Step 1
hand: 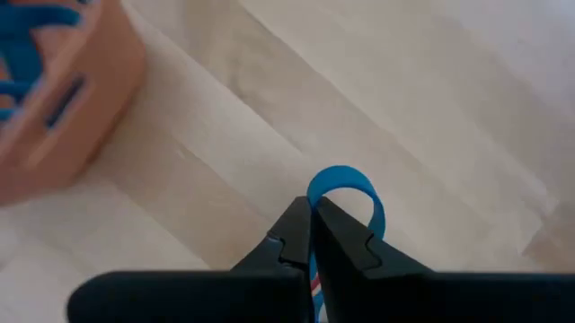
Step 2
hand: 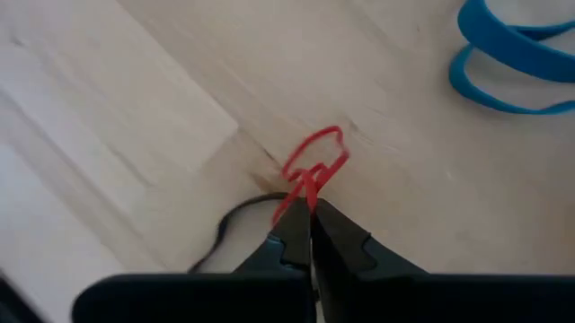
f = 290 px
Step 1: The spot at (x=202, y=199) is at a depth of 7.5in.
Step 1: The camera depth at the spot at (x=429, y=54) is 8.0in.
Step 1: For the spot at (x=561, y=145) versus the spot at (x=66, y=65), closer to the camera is the spot at (x=66, y=65).
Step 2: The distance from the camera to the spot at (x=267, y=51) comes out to 6.9in.
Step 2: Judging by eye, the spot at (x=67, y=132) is 7.8in from the camera.
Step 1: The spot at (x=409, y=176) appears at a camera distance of 7.7in.
